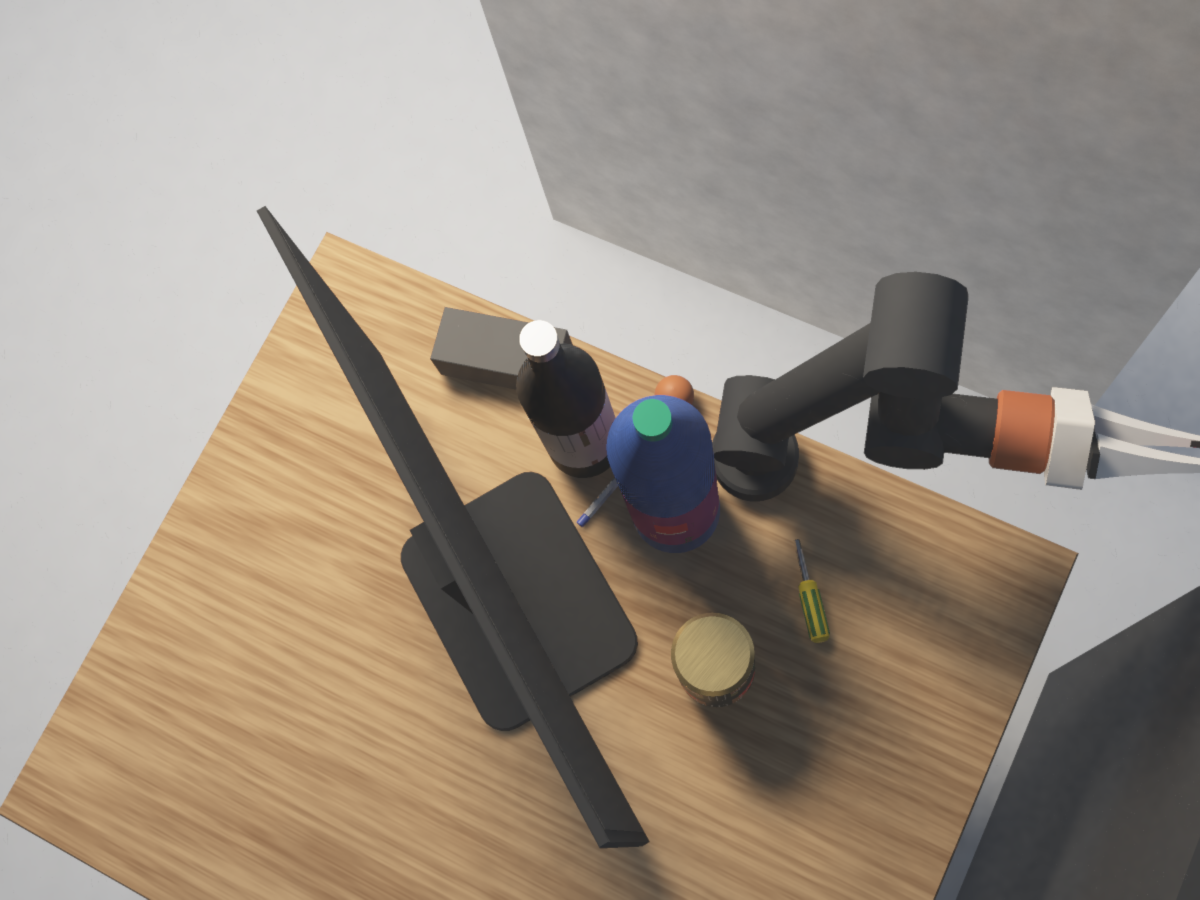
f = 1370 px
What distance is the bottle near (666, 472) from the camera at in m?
1.11 metres
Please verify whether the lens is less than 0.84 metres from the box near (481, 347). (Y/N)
N
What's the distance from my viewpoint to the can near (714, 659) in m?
1.21 metres
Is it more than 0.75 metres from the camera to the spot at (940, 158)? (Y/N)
Y
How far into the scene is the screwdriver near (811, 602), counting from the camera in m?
1.30 metres
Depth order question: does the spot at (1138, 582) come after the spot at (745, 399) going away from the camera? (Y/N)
Y
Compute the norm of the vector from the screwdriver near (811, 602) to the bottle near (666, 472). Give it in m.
0.28 metres
